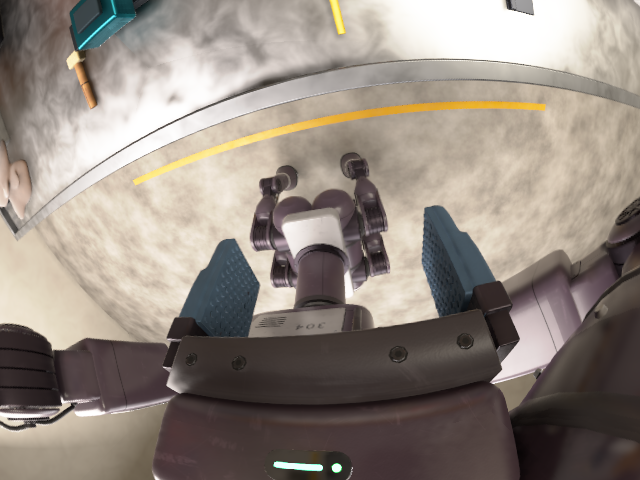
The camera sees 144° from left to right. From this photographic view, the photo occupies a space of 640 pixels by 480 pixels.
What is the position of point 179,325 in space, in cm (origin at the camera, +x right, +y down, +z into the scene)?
(-5.5, 3.3, 8.5)

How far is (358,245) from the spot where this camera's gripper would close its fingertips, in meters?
0.82

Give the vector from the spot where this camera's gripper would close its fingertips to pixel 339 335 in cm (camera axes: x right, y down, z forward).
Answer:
(-0.1, 2.0, -6.6)

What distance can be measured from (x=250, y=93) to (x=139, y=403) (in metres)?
0.44

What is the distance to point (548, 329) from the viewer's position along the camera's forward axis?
170mm

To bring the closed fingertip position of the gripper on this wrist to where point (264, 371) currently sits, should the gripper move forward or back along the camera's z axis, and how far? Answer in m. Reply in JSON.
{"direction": "back", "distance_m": 0.071}

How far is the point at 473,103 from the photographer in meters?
1.00

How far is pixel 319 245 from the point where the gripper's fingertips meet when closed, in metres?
0.71

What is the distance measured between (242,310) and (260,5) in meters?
0.35

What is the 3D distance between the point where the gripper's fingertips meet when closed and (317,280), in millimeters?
623

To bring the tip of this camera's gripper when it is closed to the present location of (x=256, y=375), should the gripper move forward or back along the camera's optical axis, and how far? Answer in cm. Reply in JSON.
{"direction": "back", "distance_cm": 7.1}

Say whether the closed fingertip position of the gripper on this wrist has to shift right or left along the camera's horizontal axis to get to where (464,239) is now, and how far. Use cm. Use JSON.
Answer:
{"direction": "right", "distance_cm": 5.0}

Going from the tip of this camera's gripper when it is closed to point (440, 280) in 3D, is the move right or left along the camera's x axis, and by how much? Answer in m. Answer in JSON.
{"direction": "right", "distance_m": 0.045}

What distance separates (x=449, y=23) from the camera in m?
0.22

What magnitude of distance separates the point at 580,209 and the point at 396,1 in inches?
93.49

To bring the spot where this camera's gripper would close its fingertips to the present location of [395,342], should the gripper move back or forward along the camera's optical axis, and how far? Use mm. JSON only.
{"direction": "back", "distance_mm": 72}

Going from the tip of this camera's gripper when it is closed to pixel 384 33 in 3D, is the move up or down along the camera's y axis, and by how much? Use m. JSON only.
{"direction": "up", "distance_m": 0.269}

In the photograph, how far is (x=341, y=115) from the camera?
1108 millimetres

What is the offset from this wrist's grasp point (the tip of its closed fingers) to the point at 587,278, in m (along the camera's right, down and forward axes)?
(0.241, 0.030, 0.008)

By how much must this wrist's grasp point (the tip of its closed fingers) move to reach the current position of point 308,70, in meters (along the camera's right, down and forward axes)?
(-0.021, -0.226, 0.149)
